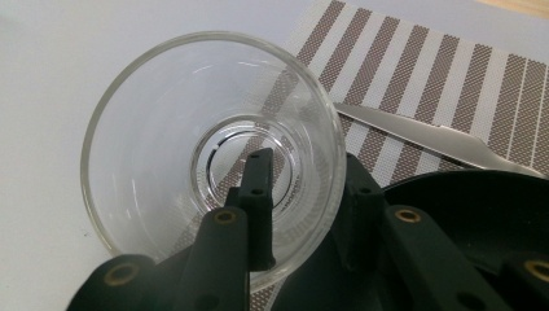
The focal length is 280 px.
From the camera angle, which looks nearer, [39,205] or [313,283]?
[313,283]

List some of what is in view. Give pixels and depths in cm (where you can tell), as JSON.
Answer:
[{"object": "glass", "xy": [214, 149]}, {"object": "knife", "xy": [420, 132], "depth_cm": 17.6}]

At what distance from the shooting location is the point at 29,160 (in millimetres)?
179

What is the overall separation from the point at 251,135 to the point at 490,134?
149 mm

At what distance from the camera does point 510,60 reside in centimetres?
19.9

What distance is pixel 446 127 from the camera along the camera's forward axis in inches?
6.95

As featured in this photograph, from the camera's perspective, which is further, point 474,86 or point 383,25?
point 383,25

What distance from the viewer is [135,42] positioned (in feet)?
0.72

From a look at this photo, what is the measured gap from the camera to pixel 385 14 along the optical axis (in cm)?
22.2

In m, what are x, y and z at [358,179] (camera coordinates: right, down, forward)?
(0.026, 0.008, 0.087)

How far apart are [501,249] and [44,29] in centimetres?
34.8

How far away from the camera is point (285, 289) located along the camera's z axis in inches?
4.85

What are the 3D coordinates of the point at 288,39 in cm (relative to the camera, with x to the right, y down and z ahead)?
(1.1, -8.8, 21.4)

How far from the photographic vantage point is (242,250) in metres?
0.06

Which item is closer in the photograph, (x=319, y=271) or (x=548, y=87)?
(x=319, y=271)

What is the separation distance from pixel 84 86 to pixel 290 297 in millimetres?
200

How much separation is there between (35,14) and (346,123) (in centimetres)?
27.2

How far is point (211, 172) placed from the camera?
0.17m
